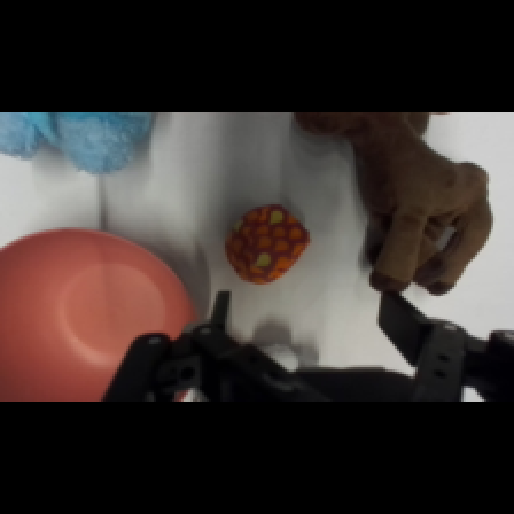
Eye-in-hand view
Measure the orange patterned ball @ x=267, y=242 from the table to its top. about 0.051 m
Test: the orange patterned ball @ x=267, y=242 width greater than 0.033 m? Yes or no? yes
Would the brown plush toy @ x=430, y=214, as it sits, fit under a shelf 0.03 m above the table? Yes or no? no
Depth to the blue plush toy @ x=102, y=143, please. about 0.175 m
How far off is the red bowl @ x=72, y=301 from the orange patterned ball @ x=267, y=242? about 0.193 m
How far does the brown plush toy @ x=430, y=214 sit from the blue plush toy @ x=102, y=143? about 0.243 m
